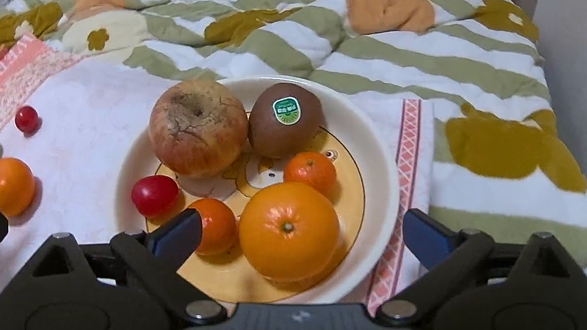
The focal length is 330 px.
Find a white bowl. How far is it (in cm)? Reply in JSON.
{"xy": [346, 122], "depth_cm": 25.7}
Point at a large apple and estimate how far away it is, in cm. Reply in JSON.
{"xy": [198, 120], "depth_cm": 21.0}
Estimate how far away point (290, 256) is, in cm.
17.1
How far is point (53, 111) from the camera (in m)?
0.31
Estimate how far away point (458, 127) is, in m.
0.43
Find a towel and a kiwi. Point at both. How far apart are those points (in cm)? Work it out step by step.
Towel: at (94, 106), depth ≈ 31.4 cm
Kiwi: at (287, 114), depth ≈ 23.6 cm
Gap in the image plane ≈ 21.7 cm
Depth gap = 31.4 − 23.6 = 7.8 cm
Total distance = √(gap in the image plane² + depth gap²) = √(21.7² + 7.8²) = 23.1 cm
